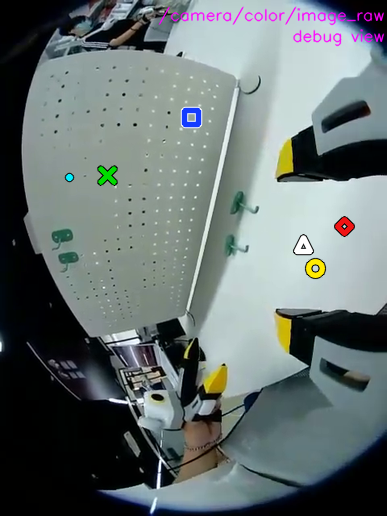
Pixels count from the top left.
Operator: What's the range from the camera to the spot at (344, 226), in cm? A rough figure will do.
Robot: About 14 centimeters
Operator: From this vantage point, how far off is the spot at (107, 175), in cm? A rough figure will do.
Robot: About 23 centimeters
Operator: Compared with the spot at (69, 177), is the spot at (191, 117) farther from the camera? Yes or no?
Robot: Yes
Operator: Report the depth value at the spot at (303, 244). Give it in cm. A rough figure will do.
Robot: About 20 centimeters
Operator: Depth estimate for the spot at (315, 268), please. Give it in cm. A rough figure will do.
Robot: About 18 centimeters
